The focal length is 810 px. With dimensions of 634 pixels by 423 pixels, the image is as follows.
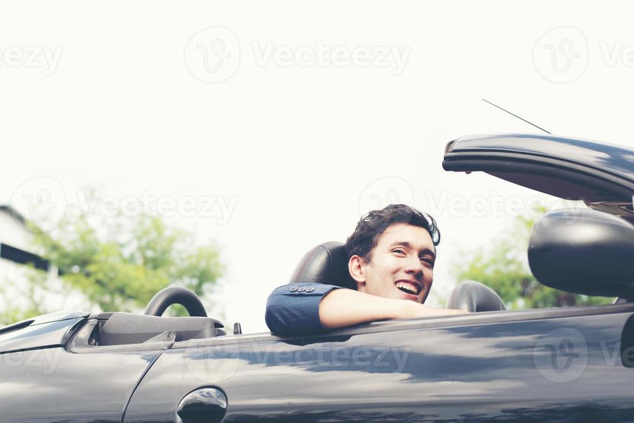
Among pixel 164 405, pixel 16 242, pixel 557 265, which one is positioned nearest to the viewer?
pixel 557 265

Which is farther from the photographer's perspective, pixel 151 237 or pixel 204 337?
pixel 151 237

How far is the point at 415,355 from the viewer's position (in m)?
1.92

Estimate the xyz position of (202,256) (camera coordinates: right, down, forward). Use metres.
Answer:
(-3.88, 1.53, 27.22)

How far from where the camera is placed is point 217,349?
2.21 metres

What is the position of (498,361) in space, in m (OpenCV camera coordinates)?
(0.40, 0.33, 1.82)

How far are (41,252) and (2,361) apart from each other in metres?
25.2

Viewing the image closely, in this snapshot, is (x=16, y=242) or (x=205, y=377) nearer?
(x=205, y=377)

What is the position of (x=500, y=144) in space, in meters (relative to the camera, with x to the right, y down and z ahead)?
(0.45, -0.17, 2.06)

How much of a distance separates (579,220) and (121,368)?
1.31 meters

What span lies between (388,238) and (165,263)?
24.3m

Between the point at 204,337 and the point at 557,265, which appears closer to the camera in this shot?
the point at 557,265

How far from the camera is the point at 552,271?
5.55ft

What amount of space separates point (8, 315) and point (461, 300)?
2375 cm

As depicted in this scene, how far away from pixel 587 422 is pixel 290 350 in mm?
740

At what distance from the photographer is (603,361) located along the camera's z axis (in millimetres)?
1739

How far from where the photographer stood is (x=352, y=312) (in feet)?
6.88

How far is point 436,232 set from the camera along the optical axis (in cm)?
328

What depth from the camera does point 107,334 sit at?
2635 mm

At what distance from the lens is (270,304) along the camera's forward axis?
2.20m

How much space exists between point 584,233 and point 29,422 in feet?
5.20

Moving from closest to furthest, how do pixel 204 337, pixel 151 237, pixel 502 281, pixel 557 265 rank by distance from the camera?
pixel 557 265
pixel 204 337
pixel 502 281
pixel 151 237

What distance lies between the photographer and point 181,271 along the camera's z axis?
87.8 ft
